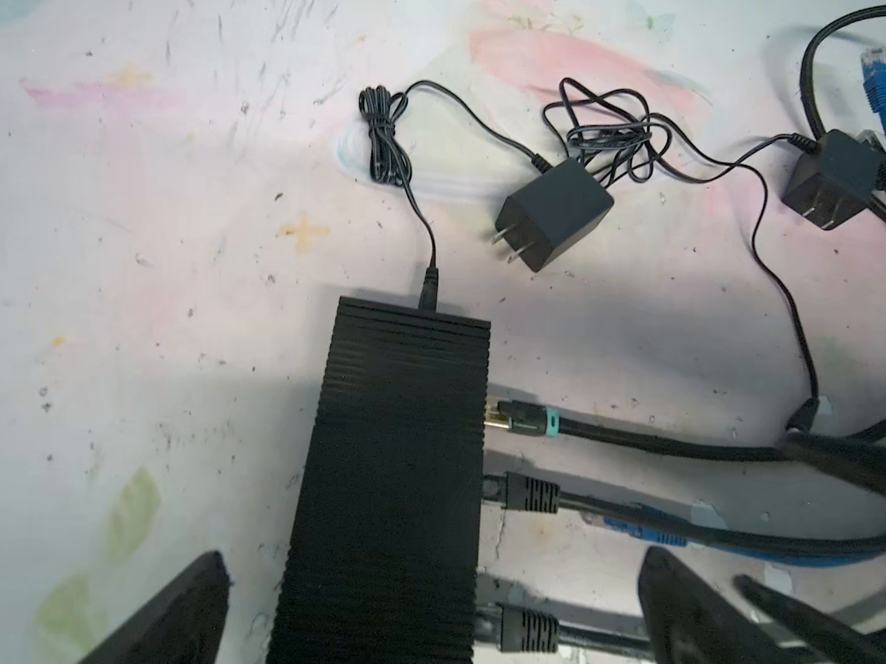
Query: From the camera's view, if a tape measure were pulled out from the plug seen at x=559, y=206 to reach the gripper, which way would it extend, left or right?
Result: Left
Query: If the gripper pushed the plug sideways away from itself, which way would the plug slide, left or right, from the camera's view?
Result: Right
